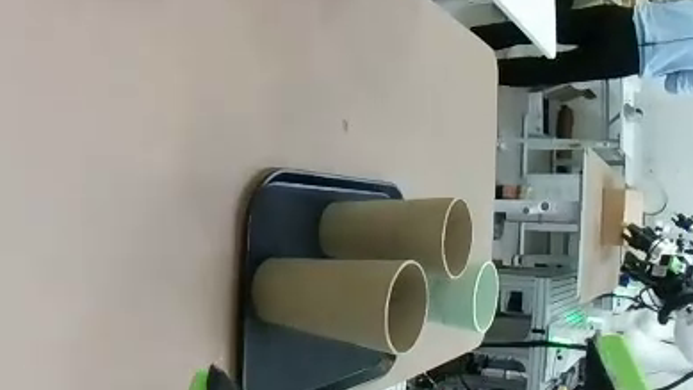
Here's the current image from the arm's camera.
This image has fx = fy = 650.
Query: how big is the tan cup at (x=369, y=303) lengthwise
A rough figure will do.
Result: 167 mm
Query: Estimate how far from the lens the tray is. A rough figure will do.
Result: 688 mm
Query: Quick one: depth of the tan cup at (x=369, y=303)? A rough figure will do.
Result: 546 mm
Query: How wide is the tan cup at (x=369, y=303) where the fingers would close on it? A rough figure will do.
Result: 73 mm
